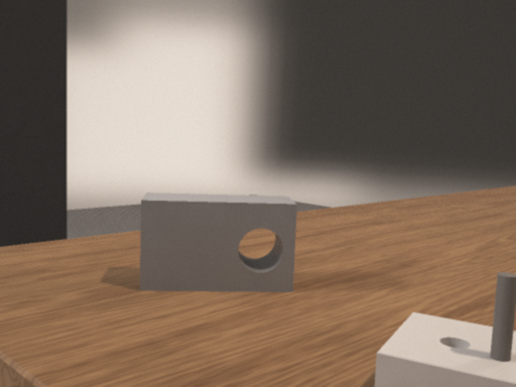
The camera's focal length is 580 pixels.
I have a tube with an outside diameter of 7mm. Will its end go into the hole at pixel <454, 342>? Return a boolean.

True

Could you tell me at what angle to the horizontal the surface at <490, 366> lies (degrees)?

0

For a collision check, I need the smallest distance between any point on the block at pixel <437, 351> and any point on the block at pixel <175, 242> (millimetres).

127

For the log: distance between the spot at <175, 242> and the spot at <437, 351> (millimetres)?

206

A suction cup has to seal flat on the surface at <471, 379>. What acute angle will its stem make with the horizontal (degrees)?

1

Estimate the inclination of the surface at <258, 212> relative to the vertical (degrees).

0

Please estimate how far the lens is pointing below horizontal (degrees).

7

